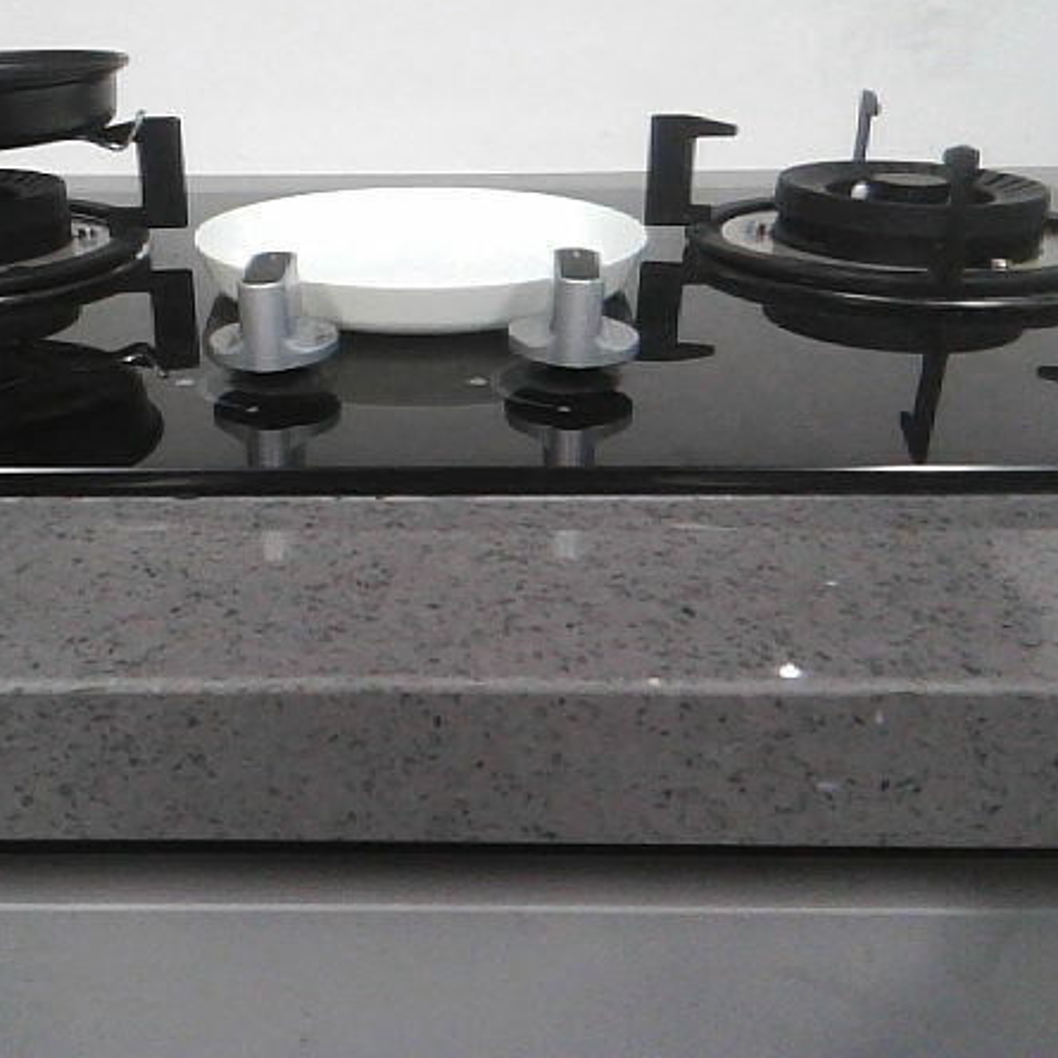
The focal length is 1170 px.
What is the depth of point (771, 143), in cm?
77.6
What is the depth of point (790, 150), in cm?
77.8
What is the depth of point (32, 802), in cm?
24.5
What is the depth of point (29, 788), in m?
0.243
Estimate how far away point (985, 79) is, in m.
0.758
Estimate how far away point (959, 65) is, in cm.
75.4
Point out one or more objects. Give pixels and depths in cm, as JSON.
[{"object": "white round plate", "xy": [417, 260], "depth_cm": 27.1}, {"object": "black frying pan", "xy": [46, 101], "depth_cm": 46.1}, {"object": "black glass gas cooktop", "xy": [562, 398], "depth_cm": 35.6}]
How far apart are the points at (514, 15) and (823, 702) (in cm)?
62.1
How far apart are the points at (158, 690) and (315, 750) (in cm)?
3.4
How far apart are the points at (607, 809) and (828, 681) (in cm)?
5.2
